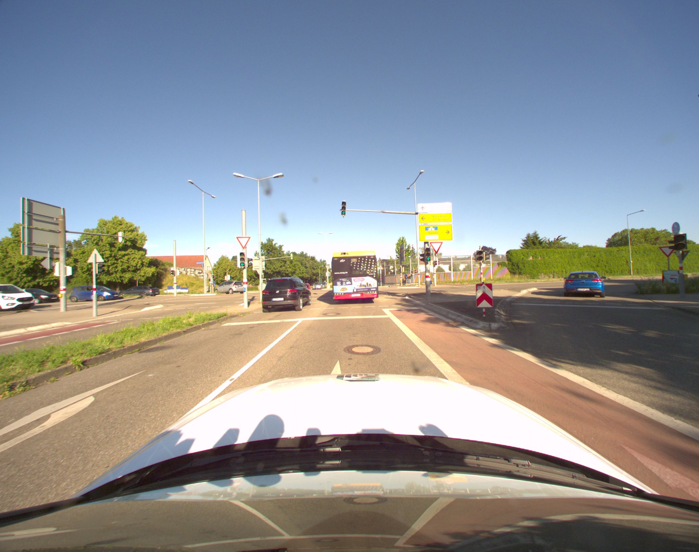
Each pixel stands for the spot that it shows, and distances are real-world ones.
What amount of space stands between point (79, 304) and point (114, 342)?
24.8 m

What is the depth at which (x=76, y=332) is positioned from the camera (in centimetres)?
964

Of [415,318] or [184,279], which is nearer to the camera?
[415,318]

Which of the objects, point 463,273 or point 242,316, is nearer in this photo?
point 242,316

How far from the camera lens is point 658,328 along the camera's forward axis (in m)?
6.85

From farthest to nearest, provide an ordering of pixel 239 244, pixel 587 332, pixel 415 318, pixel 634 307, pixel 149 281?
pixel 149 281 > pixel 239 244 > pixel 634 307 > pixel 415 318 > pixel 587 332

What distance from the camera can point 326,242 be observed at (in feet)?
135

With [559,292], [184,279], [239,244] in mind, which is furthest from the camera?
[184,279]

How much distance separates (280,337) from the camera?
684 centimetres

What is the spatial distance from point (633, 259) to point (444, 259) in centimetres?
3711

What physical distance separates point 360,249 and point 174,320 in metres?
8.89

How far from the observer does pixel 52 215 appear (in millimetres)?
16980

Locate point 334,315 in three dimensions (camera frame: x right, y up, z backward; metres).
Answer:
(-0.82, -1.64, -10.63)

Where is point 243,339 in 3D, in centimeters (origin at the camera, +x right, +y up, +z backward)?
(-294, -170, -696)

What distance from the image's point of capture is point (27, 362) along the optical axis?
15.4 feet

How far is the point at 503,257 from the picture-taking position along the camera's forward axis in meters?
50.6

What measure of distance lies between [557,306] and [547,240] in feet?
201

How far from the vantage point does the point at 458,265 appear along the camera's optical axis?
59.1 meters

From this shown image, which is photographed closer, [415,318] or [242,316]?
[415,318]

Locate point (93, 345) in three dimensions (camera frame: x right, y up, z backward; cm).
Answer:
(-592, -159, -595)

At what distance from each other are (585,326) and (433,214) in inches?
385

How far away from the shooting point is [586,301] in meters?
12.6

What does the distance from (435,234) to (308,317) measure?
9.44 m
